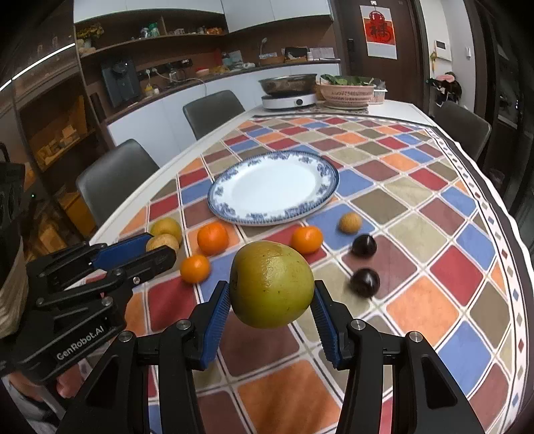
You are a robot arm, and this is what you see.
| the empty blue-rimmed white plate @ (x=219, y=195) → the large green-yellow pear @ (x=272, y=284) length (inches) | 10.6 |
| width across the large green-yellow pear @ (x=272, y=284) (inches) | 1.7 |
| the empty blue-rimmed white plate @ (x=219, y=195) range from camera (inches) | 13.0 |
